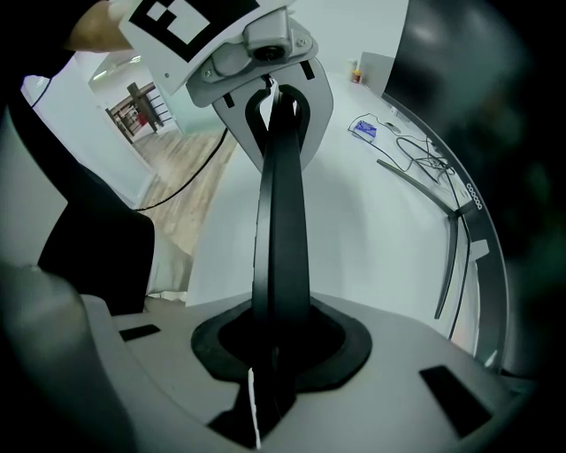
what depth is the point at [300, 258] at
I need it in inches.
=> 2.9 in
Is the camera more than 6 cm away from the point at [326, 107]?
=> yes
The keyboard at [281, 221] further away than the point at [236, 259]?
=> no
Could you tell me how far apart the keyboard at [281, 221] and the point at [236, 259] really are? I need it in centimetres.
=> 12.0 cm
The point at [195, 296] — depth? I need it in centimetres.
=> 14.9 cm
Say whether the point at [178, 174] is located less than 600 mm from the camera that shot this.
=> no
